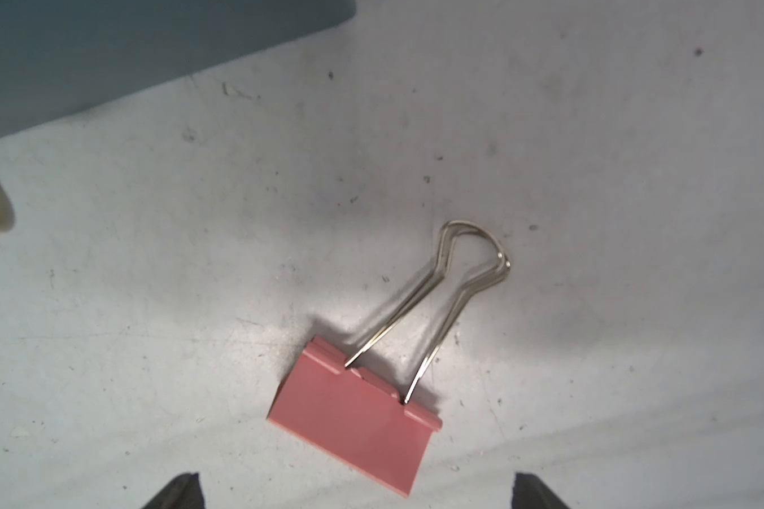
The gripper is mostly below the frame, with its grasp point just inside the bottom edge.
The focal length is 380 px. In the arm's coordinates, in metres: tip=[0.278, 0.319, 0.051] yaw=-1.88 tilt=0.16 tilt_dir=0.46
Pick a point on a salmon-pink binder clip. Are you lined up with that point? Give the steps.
Salmon-pink binder clip: pixel (338, 407)
Where the gripper would land: (369, 422)
Gap right in the image ≈ -0.010 m
Gap up in the image ≈ 0.005 m
Image right, in the arm's axes = (cos(yaw), sin(yaw)) = (cos(-1.88), sin(-1.88)) = (-0.304, -0.953)
Image up, in the arm's axes = (-sin(yaw), cos(yaw)) = (0.953, -0.304)
Move = gap right × image right + gap up × image up = -0.010 × (-0.304, -0.953) + 0.005 × (0.953, -0.304) = (0.008, 0.008) m
Target = tip + move = (0.278, 0.319) + (0.008, 0.008) = (0.286, 0.327) m
Length of the move = √(0.008² + 0.008²) = 0.011 m
Lined up (within 0.02 m)? 0.011 < 0.02, so yes
